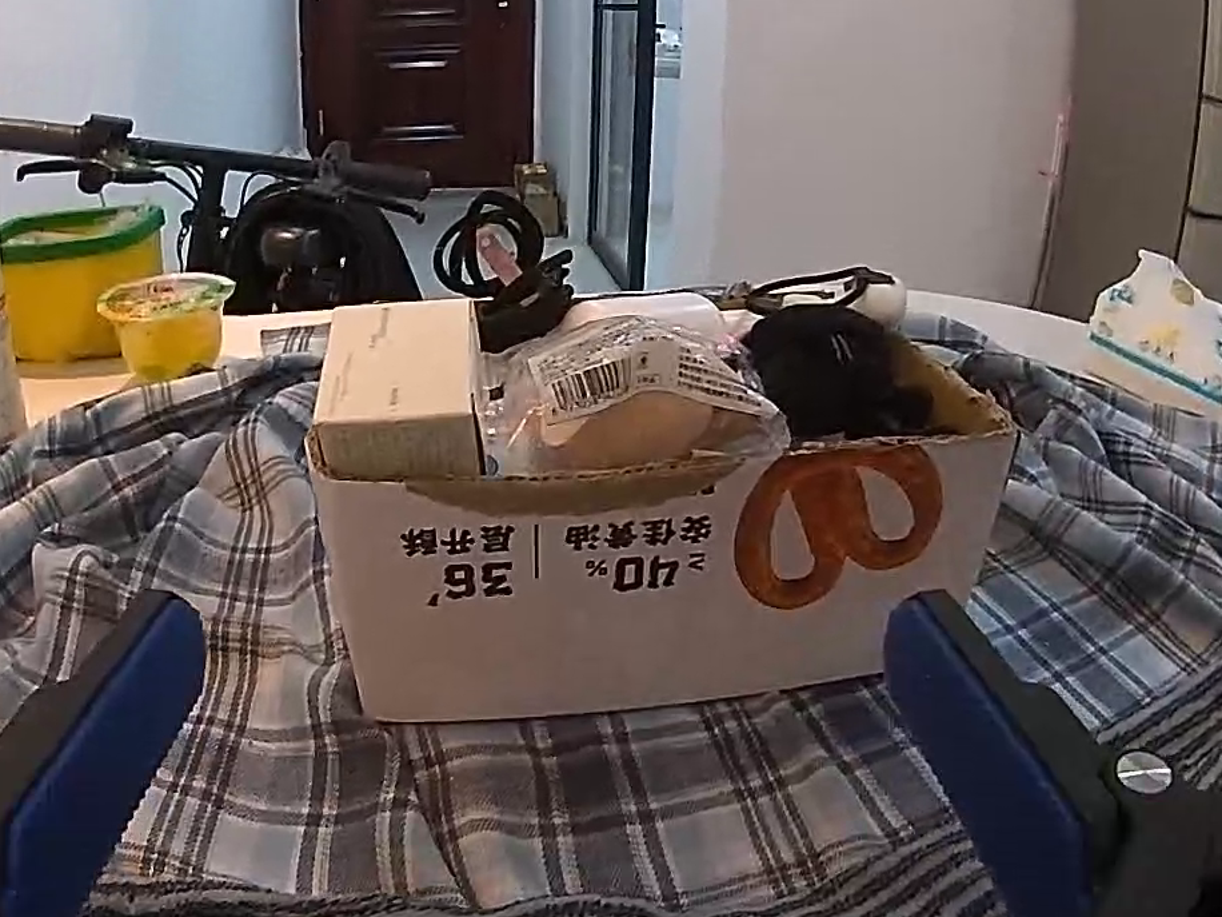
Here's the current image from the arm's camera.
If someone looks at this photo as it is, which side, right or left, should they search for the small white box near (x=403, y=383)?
left
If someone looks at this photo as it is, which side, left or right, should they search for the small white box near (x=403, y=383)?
left
